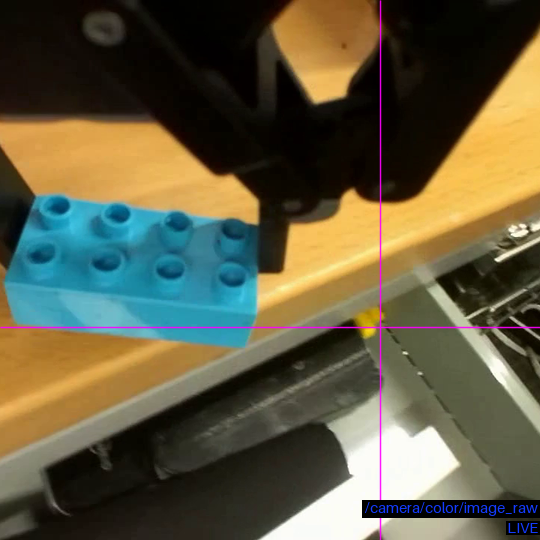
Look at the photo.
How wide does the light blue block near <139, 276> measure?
roughly 1.4 inches
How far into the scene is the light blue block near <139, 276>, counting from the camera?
roughly 5.6 inches
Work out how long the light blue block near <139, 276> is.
roughly 2.5 inches
